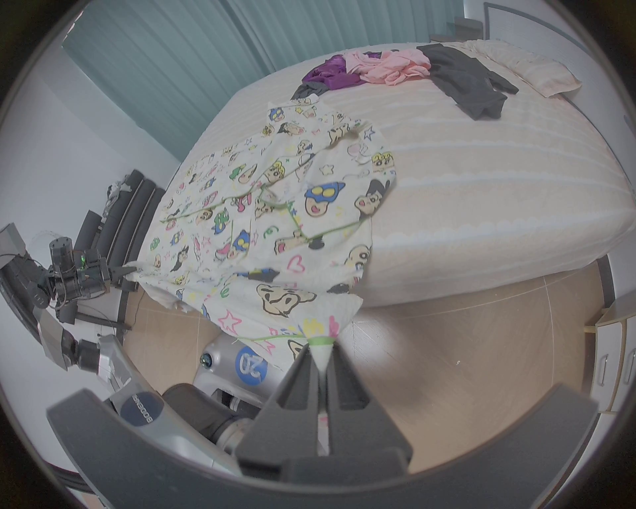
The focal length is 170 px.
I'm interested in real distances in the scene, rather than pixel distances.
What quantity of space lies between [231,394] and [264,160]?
1.825 ft

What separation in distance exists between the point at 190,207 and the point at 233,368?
0.409 metres

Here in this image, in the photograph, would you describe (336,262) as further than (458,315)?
No

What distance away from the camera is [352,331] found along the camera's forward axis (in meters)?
0.544

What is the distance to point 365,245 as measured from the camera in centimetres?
19.1

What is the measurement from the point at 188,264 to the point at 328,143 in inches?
13.35

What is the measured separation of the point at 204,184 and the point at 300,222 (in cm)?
35.9

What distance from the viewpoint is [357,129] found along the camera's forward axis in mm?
243

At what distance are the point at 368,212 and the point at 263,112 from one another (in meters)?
0.570

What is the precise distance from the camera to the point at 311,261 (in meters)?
0.182

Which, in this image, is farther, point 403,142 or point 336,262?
point 403,142

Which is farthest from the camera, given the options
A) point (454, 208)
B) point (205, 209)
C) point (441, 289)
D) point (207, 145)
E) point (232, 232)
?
point (207, 145)

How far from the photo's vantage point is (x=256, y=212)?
0.840ft

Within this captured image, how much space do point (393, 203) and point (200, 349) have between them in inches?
39.97

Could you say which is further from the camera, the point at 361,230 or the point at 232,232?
the point at 232,232

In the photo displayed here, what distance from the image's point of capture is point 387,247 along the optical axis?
18.7 centimetres

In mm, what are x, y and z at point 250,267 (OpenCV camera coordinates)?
(-92, 17, 229)

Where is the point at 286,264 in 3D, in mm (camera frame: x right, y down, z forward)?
(-35, 10, 192)

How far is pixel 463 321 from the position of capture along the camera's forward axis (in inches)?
16.95

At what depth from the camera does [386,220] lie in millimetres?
192

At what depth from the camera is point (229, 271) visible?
0.243 m

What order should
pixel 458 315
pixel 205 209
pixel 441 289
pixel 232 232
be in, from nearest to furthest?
pixel 441 289 < pixel 232 232 < pixel 205 209 < pixel 458 315

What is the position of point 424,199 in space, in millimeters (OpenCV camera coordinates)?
(131, -68, 183)
